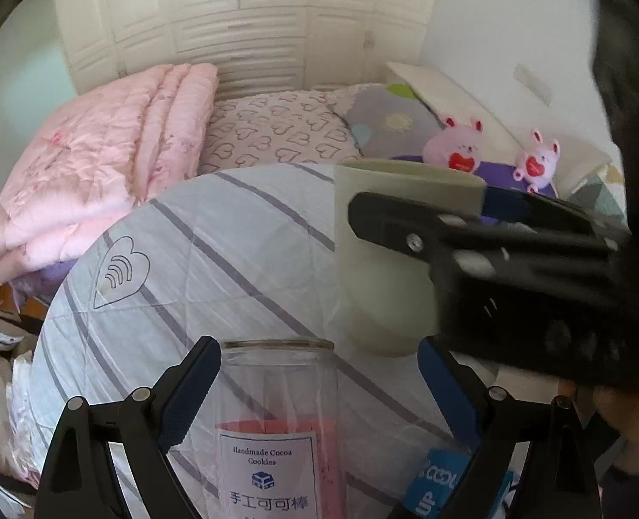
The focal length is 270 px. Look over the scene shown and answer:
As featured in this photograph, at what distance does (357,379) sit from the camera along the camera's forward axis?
6.37 inches

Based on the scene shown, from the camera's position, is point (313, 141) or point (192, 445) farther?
point (313, 141)

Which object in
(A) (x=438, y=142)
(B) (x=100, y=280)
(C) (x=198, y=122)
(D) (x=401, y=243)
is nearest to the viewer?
(D) (x=401, y=243)

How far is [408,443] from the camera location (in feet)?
0.460

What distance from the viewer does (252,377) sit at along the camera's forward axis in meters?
0.105

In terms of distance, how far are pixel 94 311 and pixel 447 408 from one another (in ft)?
0.817

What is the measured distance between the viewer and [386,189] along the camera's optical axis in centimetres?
10.1

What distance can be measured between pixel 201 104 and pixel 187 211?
0.824 m

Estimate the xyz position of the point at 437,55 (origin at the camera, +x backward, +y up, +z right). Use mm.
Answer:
(-1170, 1284, 743)

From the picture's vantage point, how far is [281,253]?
203 millimetres

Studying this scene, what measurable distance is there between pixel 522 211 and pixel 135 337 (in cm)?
26.6

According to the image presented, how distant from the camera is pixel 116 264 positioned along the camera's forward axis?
0.182 m

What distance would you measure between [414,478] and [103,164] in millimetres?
834

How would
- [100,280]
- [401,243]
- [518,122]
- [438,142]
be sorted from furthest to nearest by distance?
1. [518,122]
2. [438,142]
3. [100,280]
4. [401,243]

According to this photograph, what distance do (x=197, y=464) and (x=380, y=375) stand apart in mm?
140

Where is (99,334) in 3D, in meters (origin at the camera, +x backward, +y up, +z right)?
(-0.151, -0.059, -0.175)

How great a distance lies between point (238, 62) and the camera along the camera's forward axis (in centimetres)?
124.2

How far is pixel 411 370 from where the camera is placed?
0.166 meters

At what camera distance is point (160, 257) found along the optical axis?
19.0 centimetres

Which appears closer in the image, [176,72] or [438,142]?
[438,142]

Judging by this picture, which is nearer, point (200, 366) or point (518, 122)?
point (200, 366)

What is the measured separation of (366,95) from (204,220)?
103.2 cm

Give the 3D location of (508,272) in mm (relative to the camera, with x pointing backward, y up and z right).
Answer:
(-44, -2, 38)
